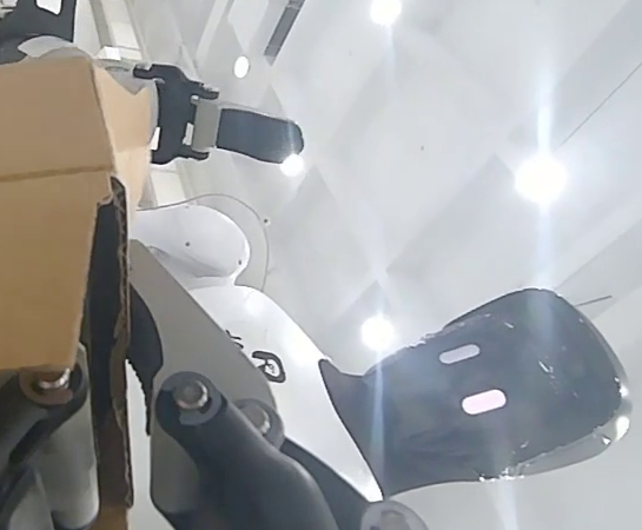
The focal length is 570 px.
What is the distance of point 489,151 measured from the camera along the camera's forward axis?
14.765 feet

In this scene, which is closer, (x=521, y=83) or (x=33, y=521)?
(x=33, y=521)

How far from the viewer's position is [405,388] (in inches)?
25.20

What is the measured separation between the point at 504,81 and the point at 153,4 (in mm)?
3721

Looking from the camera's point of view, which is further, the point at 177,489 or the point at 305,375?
the point at 305,375

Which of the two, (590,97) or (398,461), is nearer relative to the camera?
(398,461)

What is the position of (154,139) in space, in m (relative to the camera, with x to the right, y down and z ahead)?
(-0.080, -0.063, 0.274)

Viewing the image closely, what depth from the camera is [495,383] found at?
61.4 cm

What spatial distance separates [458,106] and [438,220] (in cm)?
85.2

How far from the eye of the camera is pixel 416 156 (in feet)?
15.78

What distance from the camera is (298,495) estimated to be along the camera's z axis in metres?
0.07

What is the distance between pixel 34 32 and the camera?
10.34 inches

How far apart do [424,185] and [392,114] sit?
62.5 cm

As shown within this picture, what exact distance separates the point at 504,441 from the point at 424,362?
9.8cm

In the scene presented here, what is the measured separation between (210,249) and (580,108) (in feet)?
13.82

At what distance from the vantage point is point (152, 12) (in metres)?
5.96

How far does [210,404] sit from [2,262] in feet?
0.13

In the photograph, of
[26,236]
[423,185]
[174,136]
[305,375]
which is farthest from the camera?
[423,185]

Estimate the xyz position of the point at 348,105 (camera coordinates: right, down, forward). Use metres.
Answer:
(0.225, -1.346, 5.059)

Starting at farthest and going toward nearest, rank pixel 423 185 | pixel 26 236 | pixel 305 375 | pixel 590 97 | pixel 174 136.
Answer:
pixel 423 185
pixel 590 97
pixel 305 375
pixel 174 136
pixel 26 236

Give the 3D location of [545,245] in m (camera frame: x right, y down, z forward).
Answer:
(1.473, -0.137, 4.499)

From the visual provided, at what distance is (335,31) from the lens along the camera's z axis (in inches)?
196.84

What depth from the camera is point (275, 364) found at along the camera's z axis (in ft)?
1.72
